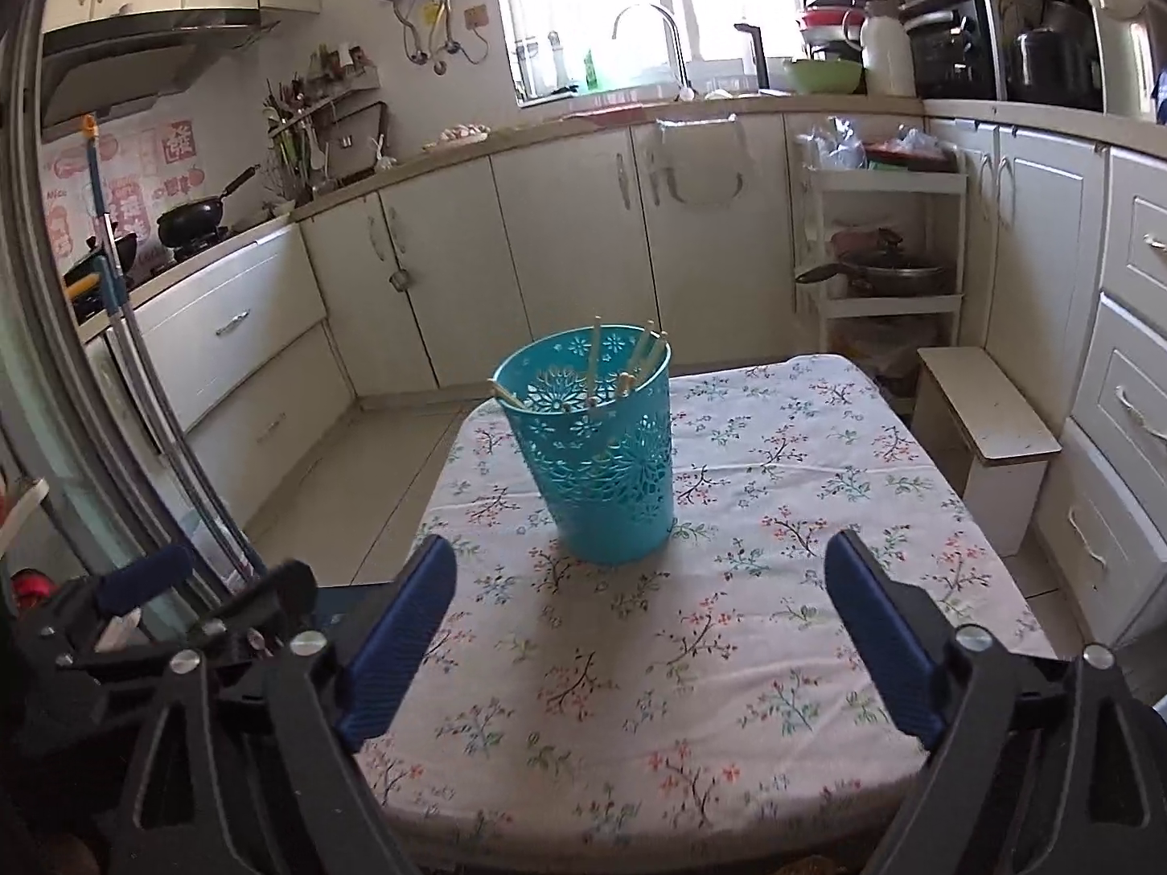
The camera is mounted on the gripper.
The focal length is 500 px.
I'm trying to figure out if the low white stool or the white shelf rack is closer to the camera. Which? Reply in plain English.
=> Looking at the low white stool and the white shelf rack, the camera sits closer to the low white stool.
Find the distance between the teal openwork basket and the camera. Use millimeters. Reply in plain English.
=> From the viewpoint of this photo, the teal openwork basket is 328 mm away.
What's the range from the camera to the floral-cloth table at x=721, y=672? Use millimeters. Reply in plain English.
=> The image puts the floral-cloth table at a depth of 293 mm.
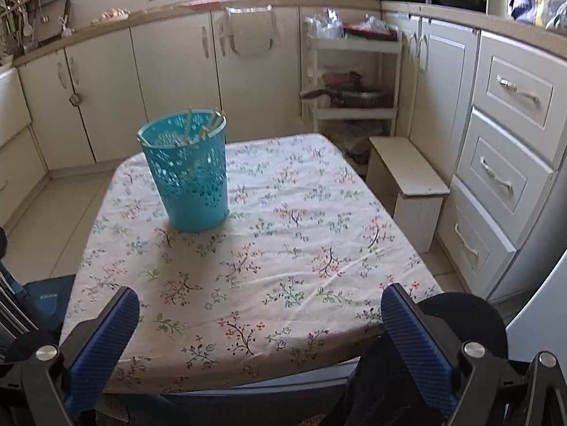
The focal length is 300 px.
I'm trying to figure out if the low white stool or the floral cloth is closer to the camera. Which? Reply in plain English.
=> Looking at the low white stool and the floral cloth, the camera sits closer to the floral cloth.
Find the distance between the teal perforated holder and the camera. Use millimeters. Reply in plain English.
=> From the viewpoint of this photo, the teal perforated holder is 396 mm away.
